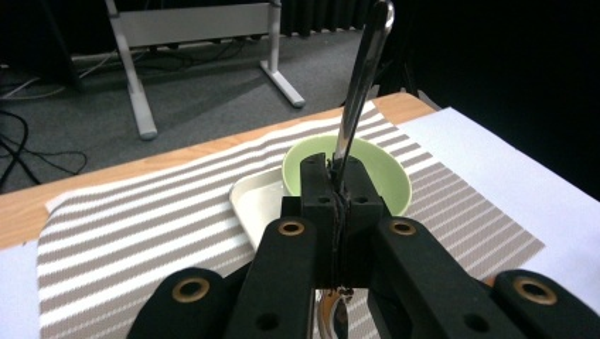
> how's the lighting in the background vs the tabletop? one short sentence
The tabletop is well lit, while the background is much darker.
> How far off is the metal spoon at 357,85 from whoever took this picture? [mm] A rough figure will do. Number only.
83
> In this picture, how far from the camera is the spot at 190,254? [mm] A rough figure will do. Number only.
280
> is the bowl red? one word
No
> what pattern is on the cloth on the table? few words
grey-brown and white stripes
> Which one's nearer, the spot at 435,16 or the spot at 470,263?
spot at 470,263
